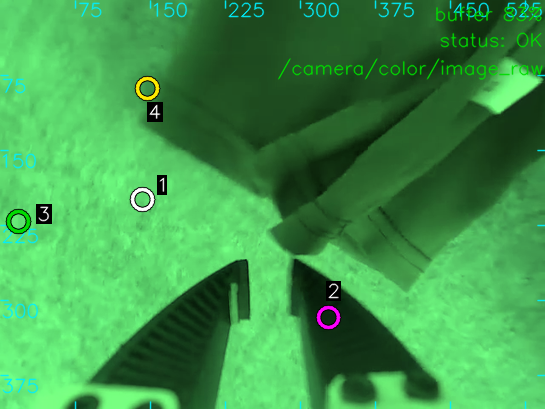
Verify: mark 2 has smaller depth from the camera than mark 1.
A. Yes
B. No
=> A.
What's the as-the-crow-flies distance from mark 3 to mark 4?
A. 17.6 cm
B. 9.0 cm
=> B.
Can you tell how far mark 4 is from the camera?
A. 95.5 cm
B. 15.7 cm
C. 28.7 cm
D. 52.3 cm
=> B.
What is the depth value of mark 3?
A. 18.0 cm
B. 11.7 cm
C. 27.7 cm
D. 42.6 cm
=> A.
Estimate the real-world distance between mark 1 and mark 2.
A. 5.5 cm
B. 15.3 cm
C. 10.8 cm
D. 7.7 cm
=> C.
